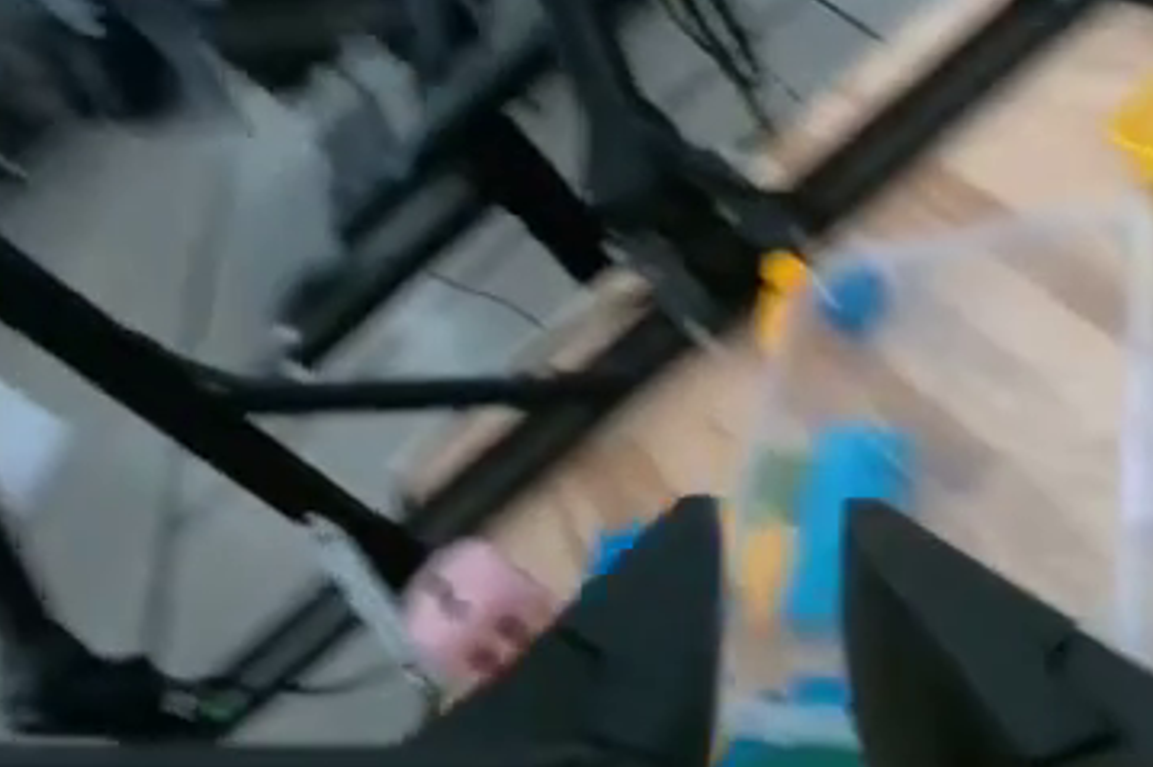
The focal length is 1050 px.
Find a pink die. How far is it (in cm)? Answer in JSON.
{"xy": [480, 608], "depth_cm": 67.6}
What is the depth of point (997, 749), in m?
0.065
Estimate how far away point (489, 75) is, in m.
1.190
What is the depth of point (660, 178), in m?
0.756
